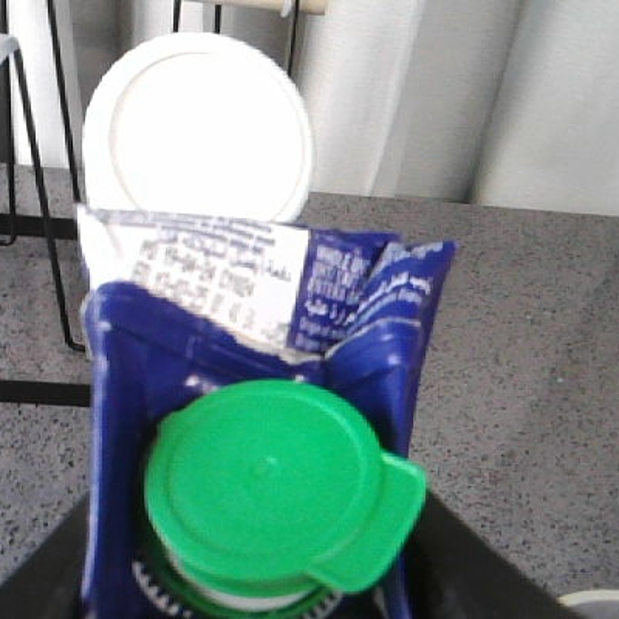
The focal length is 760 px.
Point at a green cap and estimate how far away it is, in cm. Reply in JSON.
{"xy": [276, 494], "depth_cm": 8.6}
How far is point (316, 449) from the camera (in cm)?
8.8
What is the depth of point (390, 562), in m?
0.08
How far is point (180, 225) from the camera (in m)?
0.10
